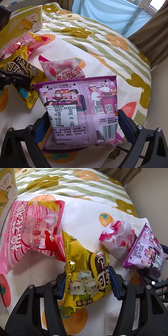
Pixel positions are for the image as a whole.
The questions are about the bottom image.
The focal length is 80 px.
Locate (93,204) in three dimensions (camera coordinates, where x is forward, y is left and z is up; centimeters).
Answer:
(18.6, -2.4, 12.6)

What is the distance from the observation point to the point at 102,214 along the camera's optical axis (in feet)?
0.608

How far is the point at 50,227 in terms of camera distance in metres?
0.083

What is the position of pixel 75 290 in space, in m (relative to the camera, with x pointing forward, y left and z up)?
(0.073, 0.009, -0.038)

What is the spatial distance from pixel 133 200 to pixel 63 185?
839mm

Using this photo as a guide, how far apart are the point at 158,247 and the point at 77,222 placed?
182 millimetres

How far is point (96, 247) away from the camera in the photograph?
6.24 inches

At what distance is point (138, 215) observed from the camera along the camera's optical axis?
2.189 feet

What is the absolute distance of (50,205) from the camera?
3.45 inches

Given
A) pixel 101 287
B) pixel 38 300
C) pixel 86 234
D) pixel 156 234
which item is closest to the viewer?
pixel 38 300

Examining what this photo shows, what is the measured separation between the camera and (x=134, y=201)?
690 mm

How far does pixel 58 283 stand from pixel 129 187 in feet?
4.249

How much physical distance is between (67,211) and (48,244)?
110 millimetres

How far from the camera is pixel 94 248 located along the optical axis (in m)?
0.156

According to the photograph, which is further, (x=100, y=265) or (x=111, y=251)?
(x=111, y=251)

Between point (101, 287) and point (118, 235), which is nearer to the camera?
point (101, 287)

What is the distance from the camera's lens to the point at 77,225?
6.15 inches
